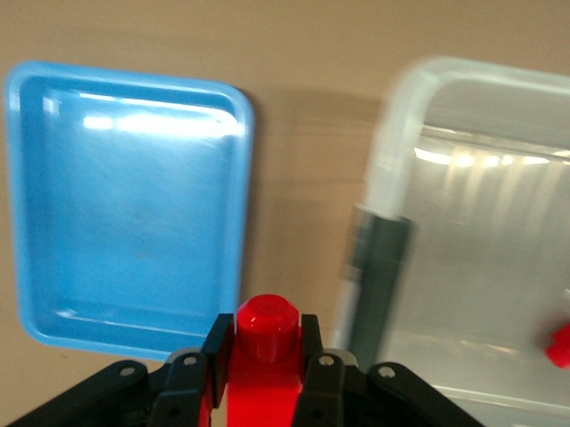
Pick the nearer of the spot at (385, 364) and the spot at (338, 66).
The spot at (385, 364)
Guess how far the spot at (186, 396) is from the lens. Measure in millimeters.
92 mm
So how far away from us is the spot at (335, 375) in this picture (millimeters)?
109 mm
What's the depth of the spot at (94, 153) in this frame (millimeters)?
390 mm
Range to the spot at (318, 179) (millimeters)?
387 mm
the camera and the spot at (264, 269) less than 700 mm apart?
Yes
What's the 3D distance the spot at (335, 375) to the spot at (338, 66) (millimeters)?
328 mm
